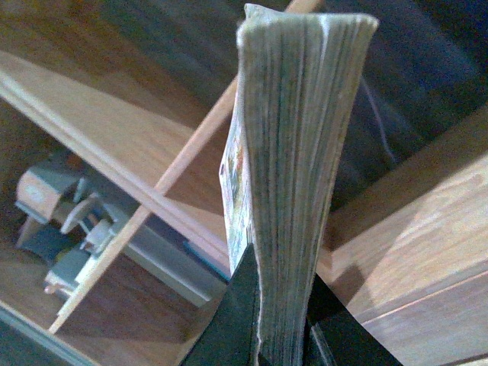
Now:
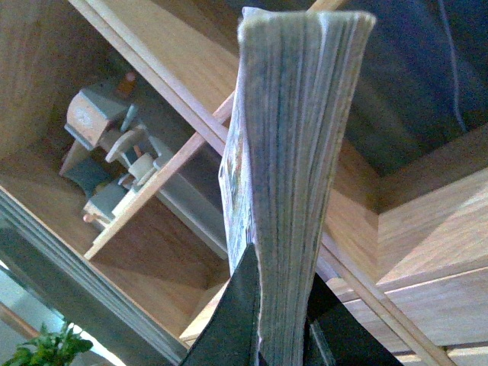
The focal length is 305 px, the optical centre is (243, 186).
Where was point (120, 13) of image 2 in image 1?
[56, 105]
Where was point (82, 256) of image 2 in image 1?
[47, 331]
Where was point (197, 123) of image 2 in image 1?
[141, 196]
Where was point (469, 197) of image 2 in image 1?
[402, 231]
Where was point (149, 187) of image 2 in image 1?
[106, 258]
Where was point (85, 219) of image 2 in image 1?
[48, 291]
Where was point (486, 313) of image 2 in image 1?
[431, 339]
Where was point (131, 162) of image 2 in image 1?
[89, 229]
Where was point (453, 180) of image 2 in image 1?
[389, 213]
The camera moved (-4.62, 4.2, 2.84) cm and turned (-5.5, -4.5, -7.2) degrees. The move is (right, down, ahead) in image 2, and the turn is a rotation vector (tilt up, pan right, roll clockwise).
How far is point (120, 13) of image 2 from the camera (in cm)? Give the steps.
Match in image 1: (56, 105)
Lens distortion: small
Corrected for the turn = (56, 105) rotated by (5.5, 4.5, 7.2) degrees = (95, 56)
Shift in y = 56 - 13 = 43 px
Pixels from centre = 56 - 186 = -130 px
Depth = (focal length * move down - pixels from centre * move ahead) / shift = (305 * 4.2 - (-130) * 2.84) / 43 = (1281 - (-369.2)) / 43 = 1650.2 / 43 = 38.4 cm
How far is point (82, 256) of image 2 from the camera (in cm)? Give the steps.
Match in image 1: (47, 331)
Lens distortion: small
Corrected for the turn = (47, 331) rotated by (5.5, 4.5, 7.2) degrees = (72, 269)
Shift in y = 269 - 256 = 13 px
Pixels from centre = 269 - 186 = 83 px
Depth = (focal length * move down - pixels from centre * move ahead) / shift = (305 * 4.2 - 83 * 2.84) / 13 = (1281 - 235.72) / 13 = 1045.28 / 13 = 80.4 cm
